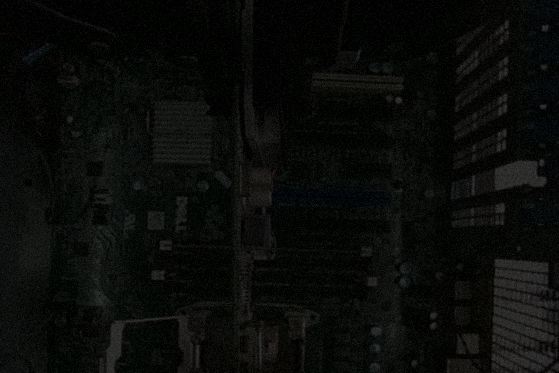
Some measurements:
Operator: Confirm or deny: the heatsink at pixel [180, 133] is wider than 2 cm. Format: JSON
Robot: {"answer": true}
